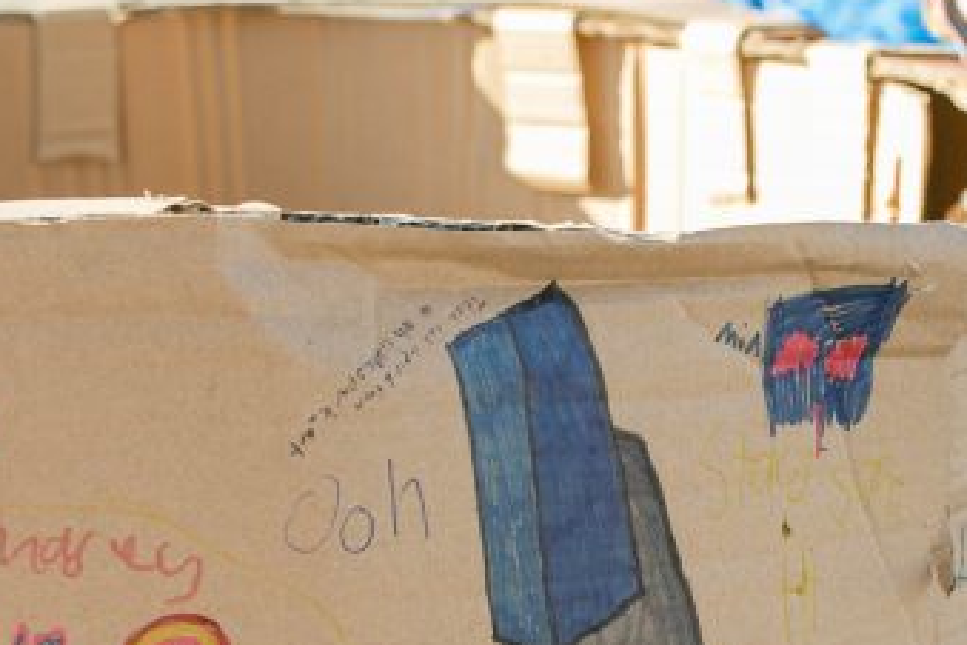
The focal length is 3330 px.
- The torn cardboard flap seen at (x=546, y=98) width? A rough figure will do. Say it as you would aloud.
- Five centimetres
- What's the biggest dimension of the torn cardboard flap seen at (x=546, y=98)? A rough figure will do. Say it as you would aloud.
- Twelve centimetres
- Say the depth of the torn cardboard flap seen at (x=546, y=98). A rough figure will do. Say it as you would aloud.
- Two hundred six centimetres
